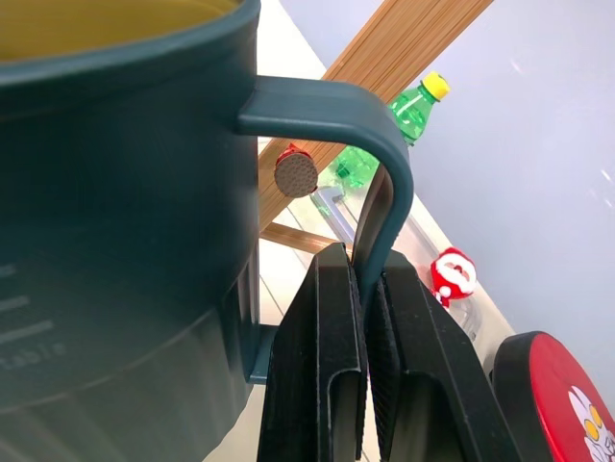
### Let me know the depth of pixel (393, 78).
About 5.8 in

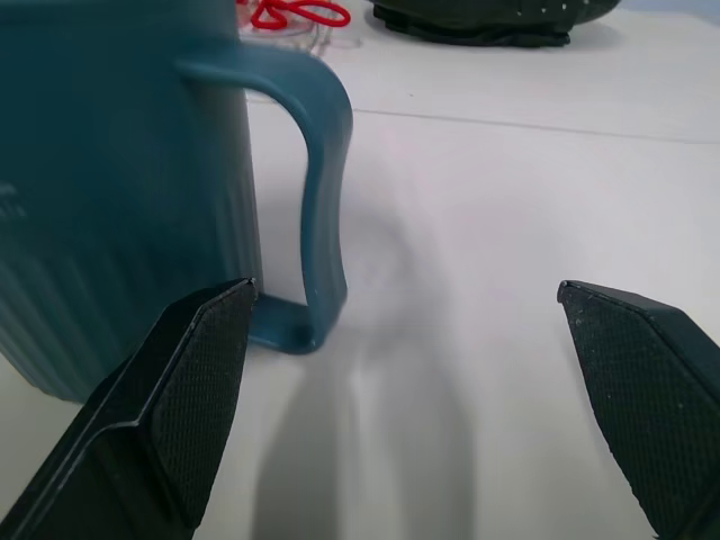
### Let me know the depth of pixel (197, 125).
About 3.2 in

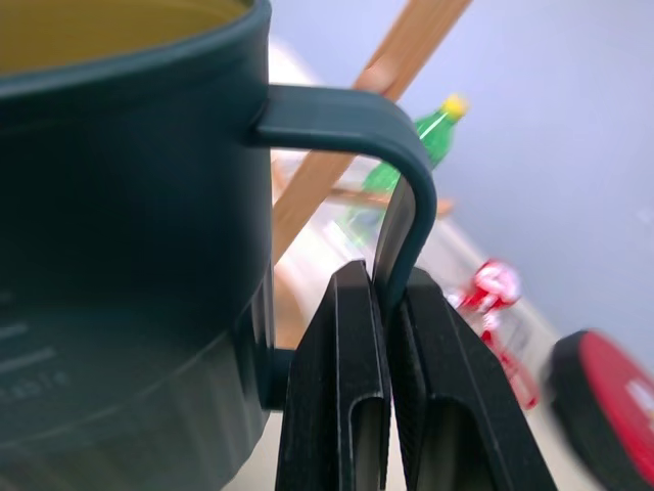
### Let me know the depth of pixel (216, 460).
About 3.9 in

